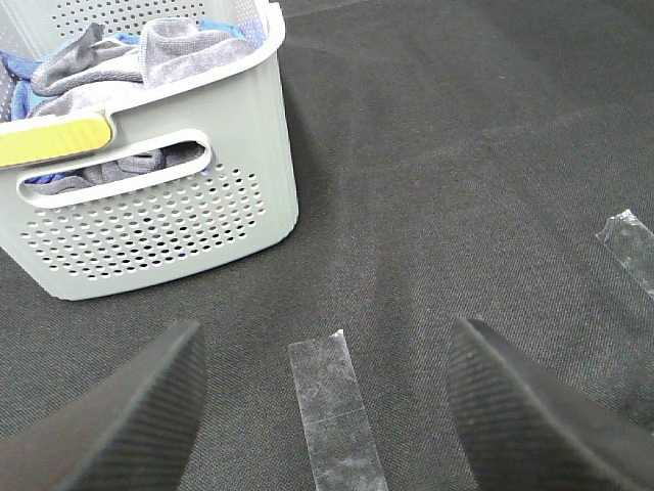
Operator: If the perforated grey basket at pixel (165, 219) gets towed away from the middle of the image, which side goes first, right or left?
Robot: Left.
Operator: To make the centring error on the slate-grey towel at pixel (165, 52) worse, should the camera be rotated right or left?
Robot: Right.
